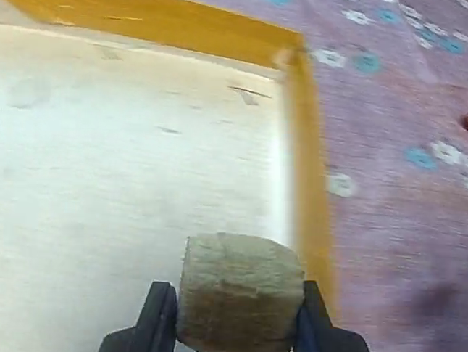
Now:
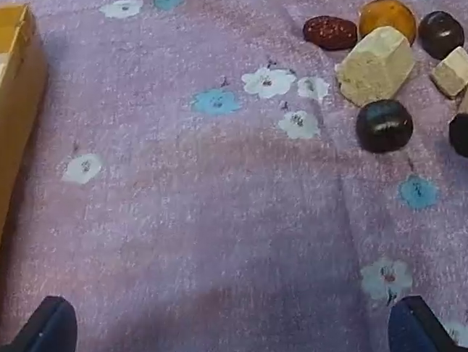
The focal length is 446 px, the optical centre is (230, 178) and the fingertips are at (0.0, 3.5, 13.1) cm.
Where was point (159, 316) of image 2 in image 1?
[417, 298]
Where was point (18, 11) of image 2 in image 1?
[293, 37]
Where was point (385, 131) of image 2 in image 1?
out of view
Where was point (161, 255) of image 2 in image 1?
[410, 259]
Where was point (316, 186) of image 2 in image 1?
out of view
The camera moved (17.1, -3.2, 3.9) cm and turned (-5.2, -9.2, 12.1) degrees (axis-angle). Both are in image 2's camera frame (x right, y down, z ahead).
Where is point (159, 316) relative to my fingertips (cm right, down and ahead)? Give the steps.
Same point in image 1: (417, 298)
Lens distortion: too large to triangulate
Depth by eye: about 16.3 cm
Right of the camera: about -2.7 cm
Down from the camera: about 5.3 cm
Offset = (right, down, depth) - fingertips = (-2.7, 5.3, 16.3) - (0.0, 3.5, 13.1) = (-2.7, 1.8, 3.2) cm
Between the fingers? no
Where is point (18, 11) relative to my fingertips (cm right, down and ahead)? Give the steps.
Same point in image 1: (293, 37)
Lens distortion: too large to triangulate
Depth by eye: about 20.9 cm
Right of the camera: about -11.4 cm
Down from the camera: about -9.0 cm
Offset = (right, down, depth) - fingertips = (-11.4, -9.0, 20.9) - (0.0, 3.5, 13.1) = (-11.4, -12.5, 7.8) cm
Between the fingers? no
